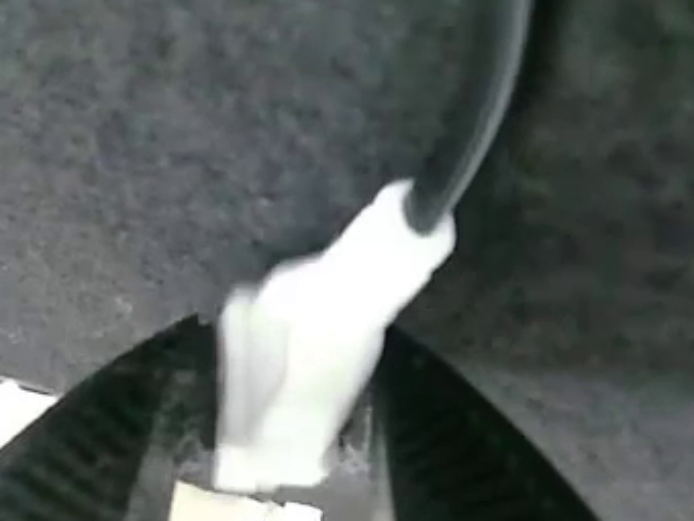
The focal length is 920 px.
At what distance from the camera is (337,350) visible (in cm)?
11.4

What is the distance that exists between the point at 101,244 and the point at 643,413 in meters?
0.081

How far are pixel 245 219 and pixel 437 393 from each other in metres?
0.032

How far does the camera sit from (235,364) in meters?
0.125

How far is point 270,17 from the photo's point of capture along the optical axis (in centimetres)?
8.2

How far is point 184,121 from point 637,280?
2.07 inches

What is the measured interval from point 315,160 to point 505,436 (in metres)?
0.039

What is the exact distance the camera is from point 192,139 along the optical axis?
4.07 inches

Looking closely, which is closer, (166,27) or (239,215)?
(166,27)

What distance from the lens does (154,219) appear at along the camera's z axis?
12.3cm

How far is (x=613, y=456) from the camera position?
150mm

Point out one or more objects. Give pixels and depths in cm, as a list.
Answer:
- small plug [327, 303]: 11.2 cm

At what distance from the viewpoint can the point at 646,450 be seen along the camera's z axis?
0.472 ft

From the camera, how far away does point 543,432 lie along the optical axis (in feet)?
0.489

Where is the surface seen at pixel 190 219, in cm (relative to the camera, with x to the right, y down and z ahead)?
(-2.0, -0.5, 12.0)

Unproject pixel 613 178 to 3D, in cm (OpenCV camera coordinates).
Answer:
(2.5, -0.8, 9.0)

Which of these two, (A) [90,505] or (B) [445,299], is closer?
(A) [90,505]
